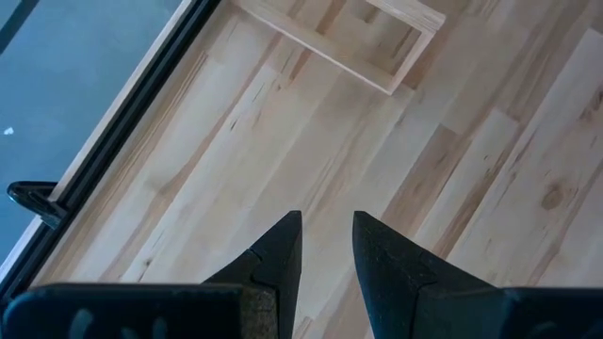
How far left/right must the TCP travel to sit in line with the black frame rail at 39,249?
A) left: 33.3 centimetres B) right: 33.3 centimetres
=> A
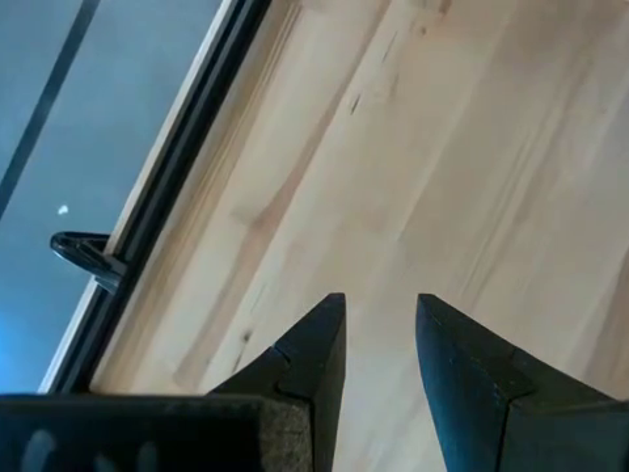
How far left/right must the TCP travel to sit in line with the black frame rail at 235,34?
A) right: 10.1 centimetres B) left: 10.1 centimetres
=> B
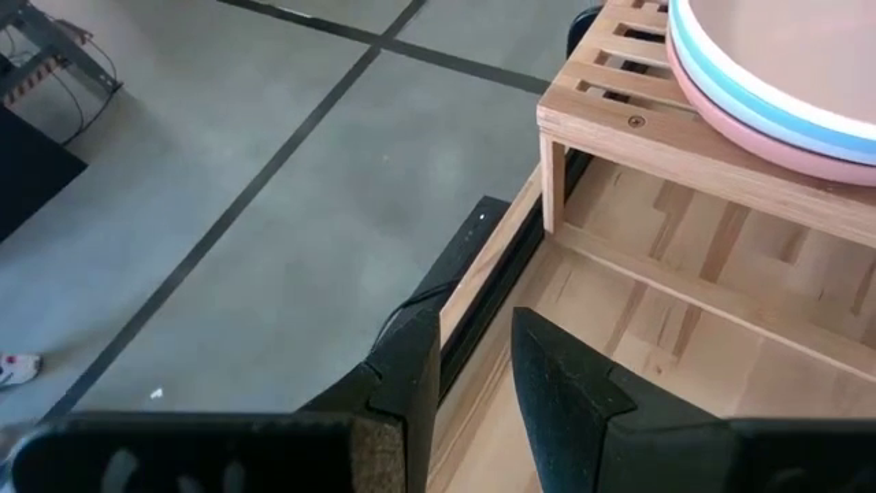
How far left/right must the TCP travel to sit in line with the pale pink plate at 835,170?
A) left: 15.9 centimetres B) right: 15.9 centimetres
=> B
